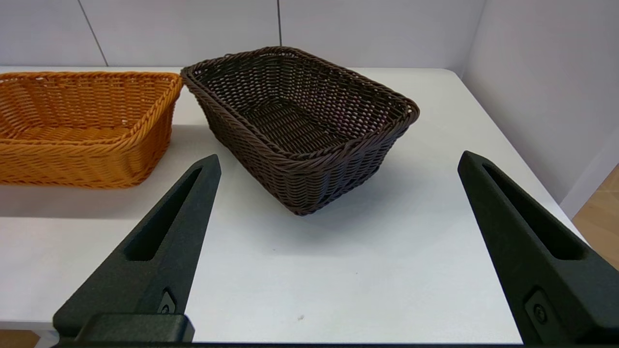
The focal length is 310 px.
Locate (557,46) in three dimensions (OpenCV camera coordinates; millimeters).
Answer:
(338, -177, 423)

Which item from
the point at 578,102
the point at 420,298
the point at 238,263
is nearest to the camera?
the point at 420,298

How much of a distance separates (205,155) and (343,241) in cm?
24.6

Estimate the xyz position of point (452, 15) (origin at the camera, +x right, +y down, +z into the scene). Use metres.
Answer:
(0.285, -0.322, 0.619)

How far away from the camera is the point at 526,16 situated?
48.4cm

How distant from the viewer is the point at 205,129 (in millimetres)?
513

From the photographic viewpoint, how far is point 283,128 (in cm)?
48.6

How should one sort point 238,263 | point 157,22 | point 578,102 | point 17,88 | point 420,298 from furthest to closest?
1. point 157,22
2. point 17,88
3. point 578,102
4. point 238,263
5. point 420,298

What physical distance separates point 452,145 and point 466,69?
1.068ft

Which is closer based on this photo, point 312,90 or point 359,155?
point 359,155

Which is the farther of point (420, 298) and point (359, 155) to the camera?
point (359, 155)

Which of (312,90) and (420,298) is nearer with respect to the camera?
(420,298)

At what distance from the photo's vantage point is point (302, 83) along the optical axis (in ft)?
1.661

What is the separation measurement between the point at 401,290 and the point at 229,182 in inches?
9.45

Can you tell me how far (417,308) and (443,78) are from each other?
0.543 metres

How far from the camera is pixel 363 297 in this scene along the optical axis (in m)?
0.270

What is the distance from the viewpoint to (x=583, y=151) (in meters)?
0.386

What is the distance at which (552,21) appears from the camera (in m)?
0.433

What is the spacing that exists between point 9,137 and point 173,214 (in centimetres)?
56.7

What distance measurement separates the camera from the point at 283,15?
63.0 cm

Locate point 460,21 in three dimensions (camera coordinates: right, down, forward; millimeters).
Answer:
(303, -314, 627)

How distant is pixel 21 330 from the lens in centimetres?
26.6

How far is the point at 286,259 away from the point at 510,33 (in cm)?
53.4
